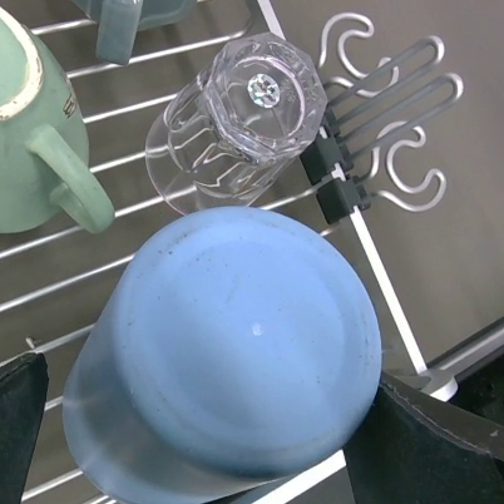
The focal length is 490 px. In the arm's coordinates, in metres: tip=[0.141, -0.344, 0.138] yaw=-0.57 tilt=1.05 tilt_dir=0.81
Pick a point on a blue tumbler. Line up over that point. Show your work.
Blue tumbler: pixel (225, 372)
Going straight down, the gripper lands at: (186, 364)
Error right in the picture ≈ -0.009 m (measured in the arm's xy plane; from this camera angle, the point appears right of the landing spot)
Error up in the picture ≈ -0.003 m
Picture right, in the arm's axes = (cos(yaw), sin(yaw)) = (cos(-0.57), sin(-0.57)) = (0.842, -0.540)
Picture up, in the arm's axes = (-sin(yaw), cos(yaw)) = (0.540, 0.842)
Move = error right · picture right + error up · picture up = -0.009 · (0.842, -0.540) + (-0.003) · (0.540, 0.842) = (-0.009, 0.002) m
New position = tip + move = (0.141, -0.344) + (-0.009, 0.002) = (0.132, -0.342) m
Distance to move = √((-0.009)² + 0.002²) = 0.009 m
Lined up before the move (within 0.02 m)? 0.009 < 0.02, so yes
